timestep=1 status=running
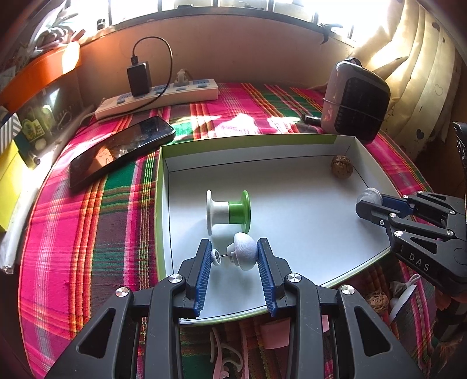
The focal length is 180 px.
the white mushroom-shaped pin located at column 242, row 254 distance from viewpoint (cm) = 10.4
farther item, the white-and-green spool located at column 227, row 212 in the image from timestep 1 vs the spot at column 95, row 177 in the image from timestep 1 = spot at column 95, row 177 in the image from timestep 1
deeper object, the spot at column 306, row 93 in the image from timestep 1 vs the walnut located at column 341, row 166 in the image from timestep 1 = spot at column 306, row 93 in the image from timestep 1
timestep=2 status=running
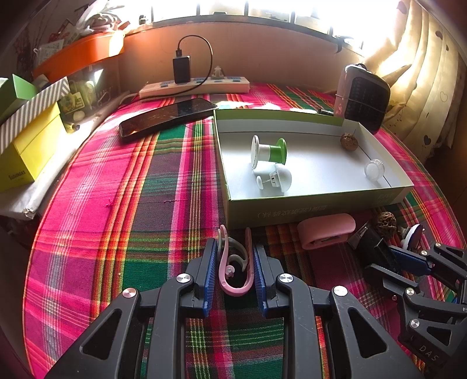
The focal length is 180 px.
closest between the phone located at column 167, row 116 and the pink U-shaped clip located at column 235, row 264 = pink U-shaped clip
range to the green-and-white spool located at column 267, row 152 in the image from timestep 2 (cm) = 16.5
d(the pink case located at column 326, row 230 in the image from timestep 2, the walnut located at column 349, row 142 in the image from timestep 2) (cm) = 17.3
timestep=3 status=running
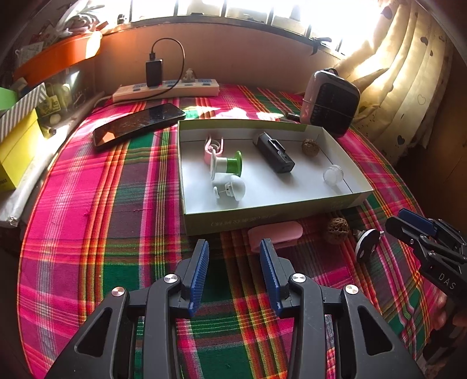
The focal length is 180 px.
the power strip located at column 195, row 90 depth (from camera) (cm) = 34.8
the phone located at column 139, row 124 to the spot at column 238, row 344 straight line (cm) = 30.9
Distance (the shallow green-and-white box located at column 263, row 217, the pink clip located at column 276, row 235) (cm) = 2.1
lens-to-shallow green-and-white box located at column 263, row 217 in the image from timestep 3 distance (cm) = 15.8
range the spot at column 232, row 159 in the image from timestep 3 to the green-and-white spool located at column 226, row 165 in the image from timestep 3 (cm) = 0.9
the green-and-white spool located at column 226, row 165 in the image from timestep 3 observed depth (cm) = 18.6
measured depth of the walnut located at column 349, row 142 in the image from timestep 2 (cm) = 21.2
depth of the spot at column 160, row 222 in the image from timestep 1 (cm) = 11.8
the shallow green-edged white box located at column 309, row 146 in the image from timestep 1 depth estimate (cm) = 19.2
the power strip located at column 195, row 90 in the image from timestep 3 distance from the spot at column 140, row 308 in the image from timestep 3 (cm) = 41.2
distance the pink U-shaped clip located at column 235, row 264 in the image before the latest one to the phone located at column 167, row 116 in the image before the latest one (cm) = 23.2
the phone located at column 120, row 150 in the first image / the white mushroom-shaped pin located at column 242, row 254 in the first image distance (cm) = 19.5
